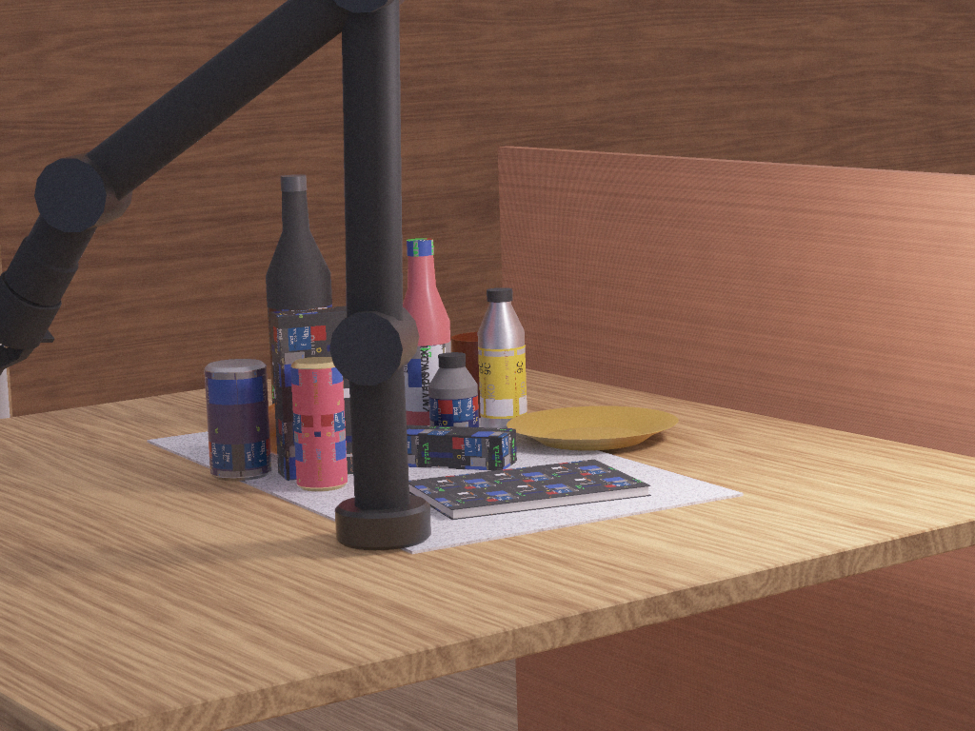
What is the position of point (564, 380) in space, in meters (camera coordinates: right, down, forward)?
(0.100, 0.019, 2.935)

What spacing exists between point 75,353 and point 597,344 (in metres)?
2.18

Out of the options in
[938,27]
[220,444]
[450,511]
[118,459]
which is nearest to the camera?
[450,511]

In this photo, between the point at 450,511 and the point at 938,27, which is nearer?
the point at 450,511

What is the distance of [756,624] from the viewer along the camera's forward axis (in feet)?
9.44

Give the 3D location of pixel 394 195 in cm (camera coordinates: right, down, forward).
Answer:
(-8.4, -15.4, 203.7)

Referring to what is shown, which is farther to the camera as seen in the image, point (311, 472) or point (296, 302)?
point (296, 302)

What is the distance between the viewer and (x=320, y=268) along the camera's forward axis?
2592 millimetres

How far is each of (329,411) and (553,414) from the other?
381 mm

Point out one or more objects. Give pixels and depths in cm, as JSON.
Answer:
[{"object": "can", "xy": [238, 419], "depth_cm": 237.0}]

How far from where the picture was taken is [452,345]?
8.849 feet

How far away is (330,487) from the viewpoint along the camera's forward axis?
231.8 cm

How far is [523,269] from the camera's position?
319.8 cm

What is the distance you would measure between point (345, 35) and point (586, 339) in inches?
45.03

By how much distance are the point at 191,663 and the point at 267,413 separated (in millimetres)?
673

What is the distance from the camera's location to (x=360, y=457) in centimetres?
207.5

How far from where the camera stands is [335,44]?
5271 mm

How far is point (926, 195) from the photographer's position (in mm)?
2539
